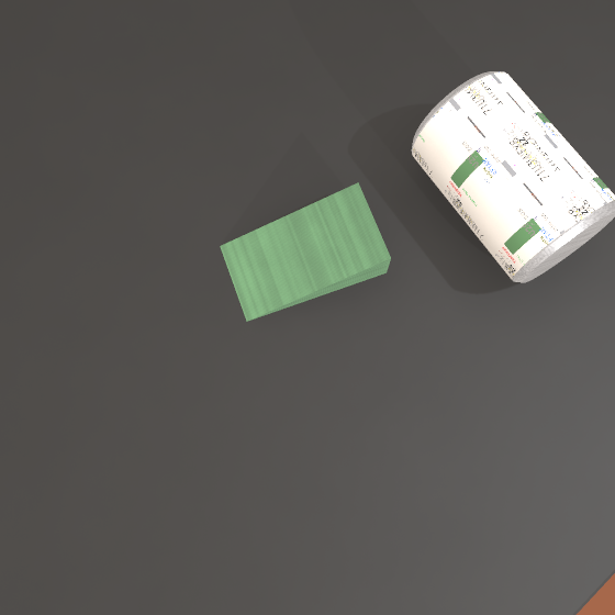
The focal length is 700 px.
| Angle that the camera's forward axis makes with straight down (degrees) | 18° |
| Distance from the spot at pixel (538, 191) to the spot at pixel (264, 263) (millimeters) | 168 millimeters |
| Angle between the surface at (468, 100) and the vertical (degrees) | 75° |
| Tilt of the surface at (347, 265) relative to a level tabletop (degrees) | 15° |
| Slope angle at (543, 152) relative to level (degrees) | 7° |
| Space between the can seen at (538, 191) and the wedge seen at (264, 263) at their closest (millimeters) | 39 millimeters |
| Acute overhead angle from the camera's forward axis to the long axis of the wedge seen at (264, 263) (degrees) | 69° |
